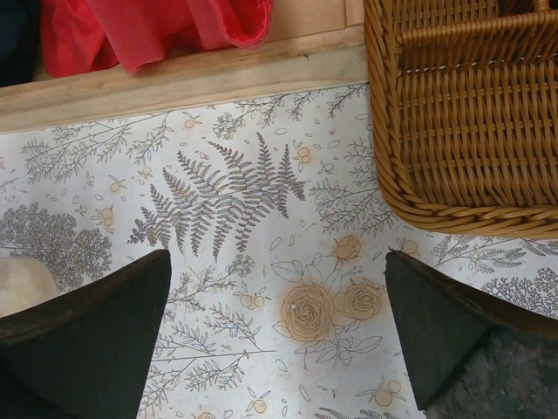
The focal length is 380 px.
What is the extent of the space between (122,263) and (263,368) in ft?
0.485

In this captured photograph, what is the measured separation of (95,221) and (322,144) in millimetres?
209

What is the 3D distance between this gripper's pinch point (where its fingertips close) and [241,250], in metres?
0.154

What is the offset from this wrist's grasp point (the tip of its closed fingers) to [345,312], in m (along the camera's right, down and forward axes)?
(0.049, 0.055, 0.125)

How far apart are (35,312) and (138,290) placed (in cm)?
3.2

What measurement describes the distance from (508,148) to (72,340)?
0.283 metres

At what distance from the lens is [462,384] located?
8.7 cm

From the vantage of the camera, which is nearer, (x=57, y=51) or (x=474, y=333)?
(x=474, y=333)

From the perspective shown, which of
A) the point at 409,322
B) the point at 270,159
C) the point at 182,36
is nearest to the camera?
the point at 409,322

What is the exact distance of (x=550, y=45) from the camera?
24.8 cm

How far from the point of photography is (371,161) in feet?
0.953

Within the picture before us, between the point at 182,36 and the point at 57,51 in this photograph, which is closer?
the point at 182,36

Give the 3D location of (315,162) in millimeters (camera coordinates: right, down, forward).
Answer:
(29, -37, 300)

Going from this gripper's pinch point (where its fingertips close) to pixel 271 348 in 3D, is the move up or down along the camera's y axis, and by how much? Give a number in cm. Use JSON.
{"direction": "down", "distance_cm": 8.5}

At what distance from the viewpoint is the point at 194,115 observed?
332mm

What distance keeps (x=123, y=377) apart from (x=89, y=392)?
19mm

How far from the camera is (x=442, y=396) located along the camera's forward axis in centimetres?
9.8

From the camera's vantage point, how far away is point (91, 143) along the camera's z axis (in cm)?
35.0

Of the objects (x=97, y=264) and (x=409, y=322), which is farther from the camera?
(x=97, y=264)

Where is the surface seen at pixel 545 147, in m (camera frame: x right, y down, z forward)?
(0.183, -0.042, 0.257)

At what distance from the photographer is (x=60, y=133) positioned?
0.360 m

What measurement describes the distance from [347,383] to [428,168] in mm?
163

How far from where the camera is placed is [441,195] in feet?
0.867

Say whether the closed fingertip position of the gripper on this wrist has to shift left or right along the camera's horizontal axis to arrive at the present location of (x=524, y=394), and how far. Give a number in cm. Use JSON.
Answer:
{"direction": "right", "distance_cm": 4.4}

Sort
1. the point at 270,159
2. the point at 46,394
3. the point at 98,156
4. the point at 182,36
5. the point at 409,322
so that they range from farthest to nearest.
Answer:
the point at 98,156
the point at 270,159
the point at 182,36
the point at 409,322
the point at 46,394

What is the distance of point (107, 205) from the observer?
0.334 meters

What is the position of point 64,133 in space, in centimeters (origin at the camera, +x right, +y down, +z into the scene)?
(-20.5, -7.2, 35.9)
